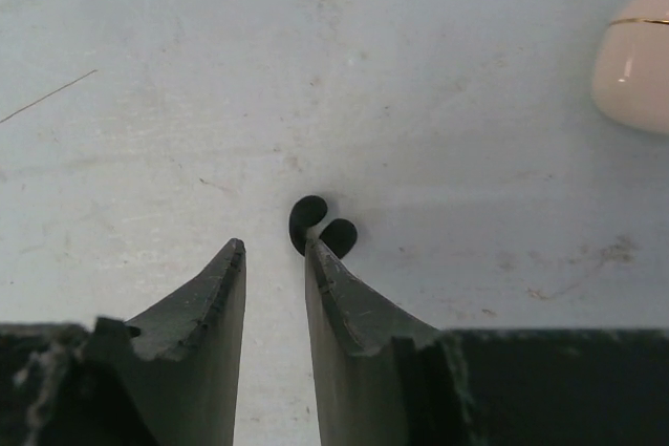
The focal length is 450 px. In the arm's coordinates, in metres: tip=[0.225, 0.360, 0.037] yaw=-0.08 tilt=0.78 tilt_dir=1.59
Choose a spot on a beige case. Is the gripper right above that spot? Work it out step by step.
Beige case: at (662, 30)
Spot straight below the gripper: (281, 232)
Gap right in the image ≈ 0.119 m
Gap up in the image ≈ 0.068 m
Image right, in the arm's axes = (cos(yaw), sin(yaw)) = (cos(-0.08), sin(-0.08)) = (0.997, -0.080)
Image up, in the arm's axes = (-sin(yaw), cos(yaw)) = (0.080, 0.997)
Move = gap right · image right + gap up · image up = 0.119 · (0.997, -0.080) + 0.068 · (0.080, 0.997) = (0.124, 0.058) m
Target = tip + move = (0.225, 0.360) + (0.124, 0.058) = (0.349, 0.418) m
Length of the move = √(0.124² + 0.058²) = 0.137 m
Lined up (within 0.02 m)? 0.137 ≥ 0.02, so no
